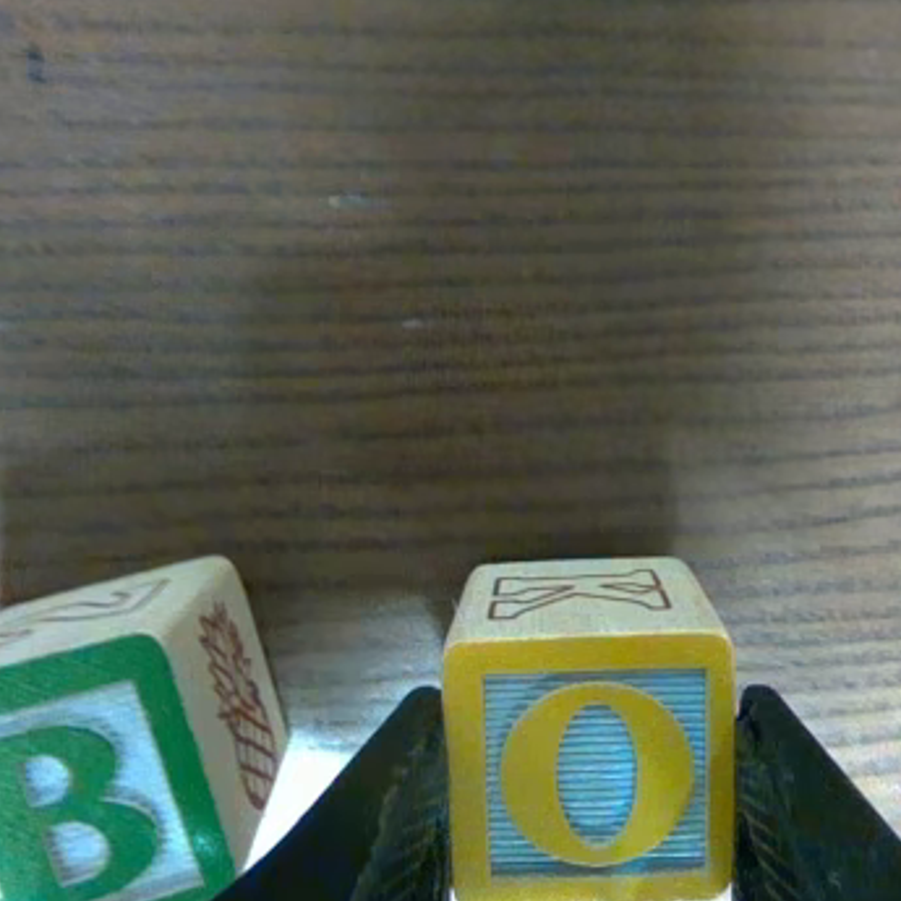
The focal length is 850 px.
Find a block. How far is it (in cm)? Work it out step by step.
Location: (588, 646)
Opposite edges: (448, 734), (732, 729)
Size in pixels = √((732 - 448)² + (734 - 729)²) = 284 px
Real size ≈ 2.7 cm
Distance = focal length × real size / size in pixels = 850 × 2.7 / 284 = 8.1 cm
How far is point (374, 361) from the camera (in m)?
0.110
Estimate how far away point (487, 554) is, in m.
0.115
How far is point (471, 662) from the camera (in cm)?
8.2
